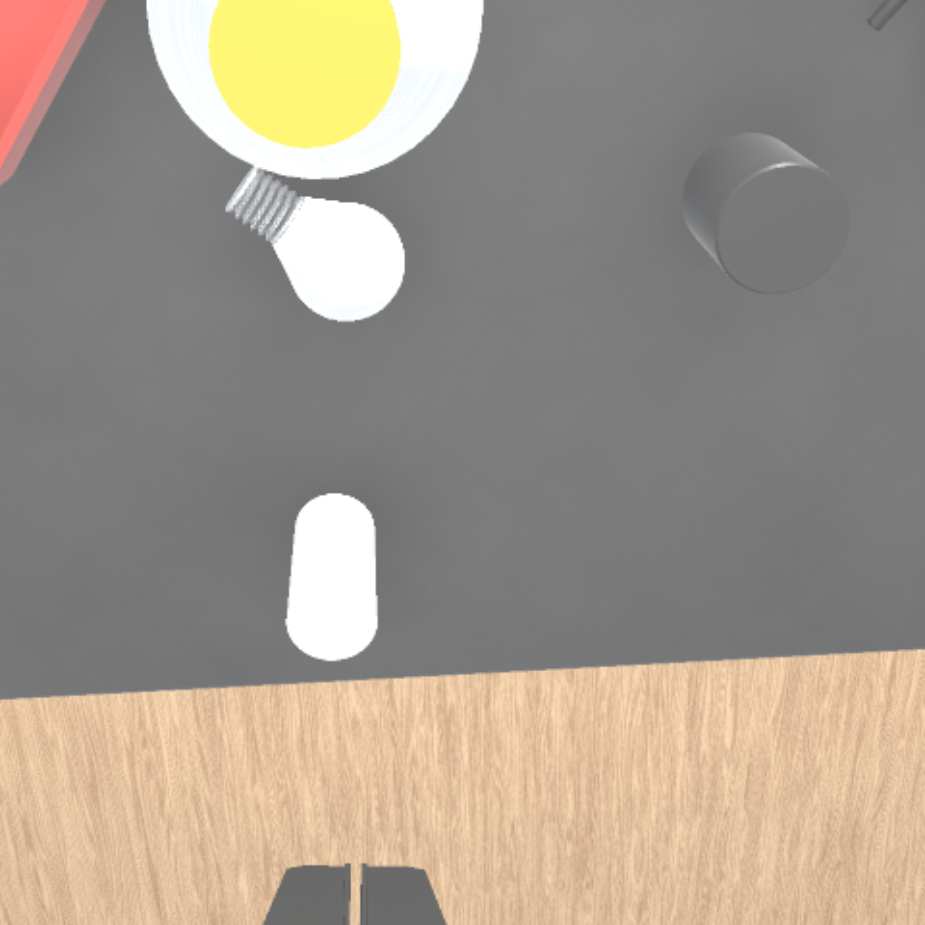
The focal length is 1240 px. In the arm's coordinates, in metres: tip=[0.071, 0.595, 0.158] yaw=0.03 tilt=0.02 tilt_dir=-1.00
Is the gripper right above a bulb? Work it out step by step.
Bulb: pixel (324, 247)
Spot straight below the gripper: (356, 237)
Gap right in the image ~ -0.008 m
Gap up in the image ~ -0.003 m
Image right, in the arm's axes = (cos(yaw), sin(yaw)) = (cos(0.03), sin(0.03)) = (1.000, 0.030)
Image up, in the arm's axes = (-sin(yaw), cos(yaw)) = (-0.030, 1.000)
Move = gap right * image right + gap up * image up = -0.008 * (1.000, 0.030) + (-0.003) * (-0.030, 1.000) = (-0.008, -0.003) m
Target = tip + move = (0.071, 0.595) + (-0.008, -0.003) = (0.063, 0.592) m
Distance to move = sqrt((-0.008)**2 + (-0.003)**2) = 0.009 m
Lined up (within 0.02 m)? 0.009 < 0.02, so yes
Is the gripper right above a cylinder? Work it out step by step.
Cylinder: pixel (332, 579)
Spot straight below the gripper: (356, 237)
Gap right in the image ~ -0.006 m
Gap up in the image ~ -0.098 m
Image right, in the arm's axes = (cos(yaw), sin(yaw)) = (cos(0.03), sin(0.03)) = (1.000, 0.030)
Image up, in the arm's axes = (-sin(yaw), cos(yaw)) = (-0.030, 1.000)
Move = gap right * image right + gap up * image up = -0.006 * (1.000, 0.030) + (-0.098) * (-0.030, 1.000) = (-0.003, -0.098) m
Target = tip + move = (0.071, 0.595) + (-0.003, -0.098) = (0.068, 0.497) m
Distance to move = sqrt((-0.003)**2 + (-0.098)**2) = 0.098 m
Lined up (within 0.02 m)? 0.098 >= 0.02, so no
